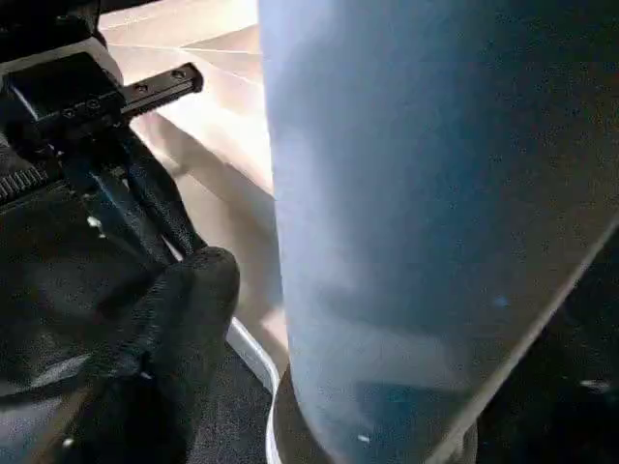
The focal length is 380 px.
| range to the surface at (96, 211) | 15.6 centimetres |
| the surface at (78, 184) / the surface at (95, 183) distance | 0.7 centimetres |
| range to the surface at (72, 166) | 15.5 centimetres |
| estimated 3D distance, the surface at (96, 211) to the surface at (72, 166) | 2.1 centimetres |
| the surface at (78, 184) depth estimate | 15.4 centimetres |
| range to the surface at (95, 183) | 15.5 centimetres |
